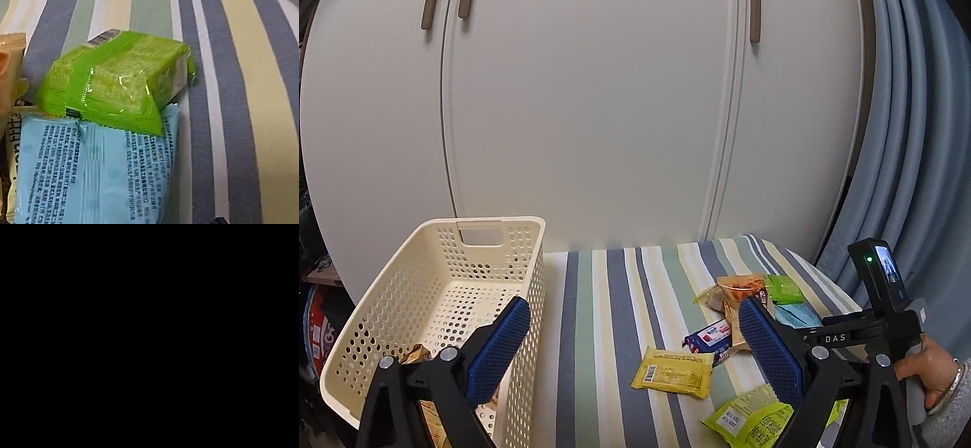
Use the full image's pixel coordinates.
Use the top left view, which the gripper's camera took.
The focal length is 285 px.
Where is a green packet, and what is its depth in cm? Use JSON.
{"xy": [117, 82], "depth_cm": 12.7}
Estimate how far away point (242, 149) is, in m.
0.14
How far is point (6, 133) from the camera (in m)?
0.14
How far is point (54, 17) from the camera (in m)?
0.22
